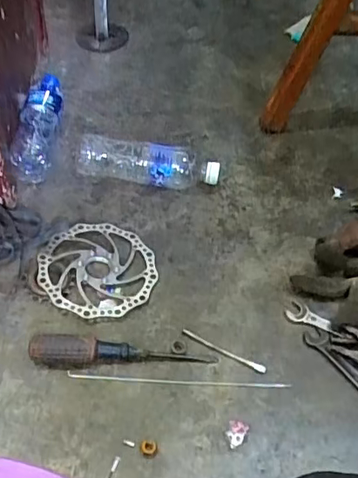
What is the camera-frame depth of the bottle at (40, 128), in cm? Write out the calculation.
Edges: (52, 74), (23, 182)
Real size across the line of sight ≈ 17.6 cm
Apparent size = √((52 - 23)² + (182 - 74)²) = 112 px
Focal length ≈ 510 px
Distance = focal length × real size / apparent size = 510 × 17.6 / 112 = 80.1 cm
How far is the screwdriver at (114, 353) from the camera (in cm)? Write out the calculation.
Edges: (30, 359), (215, 359)
Real size across the line of sight ≈ 21.0 cm
Apparent size = 215 - 30 = 185 px
Distance = focal length × real size / apparent size = 510 × 21.0 / 185 = 57.9 cm
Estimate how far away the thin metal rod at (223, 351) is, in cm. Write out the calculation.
Edges: (181, 332), (266, 372)
Real size across the line of sight ≈ 11.1 cm
Apparent size = √((266 - 181)² + (372 - 332)²) = 94 px
Distance = focal length × real size / apparent size = 510 × 11.1 / 94 = 60.2 cm
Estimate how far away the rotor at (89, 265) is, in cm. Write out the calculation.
Edges: (35, 272), (158, 272)
Real size across the line of sight ≈ 16.1 cm
Apparent size = 158 - 35 = 123 px
Distance = focal length × real size / apparent size = 510 × 16.1 / 123 = 66.8 cm
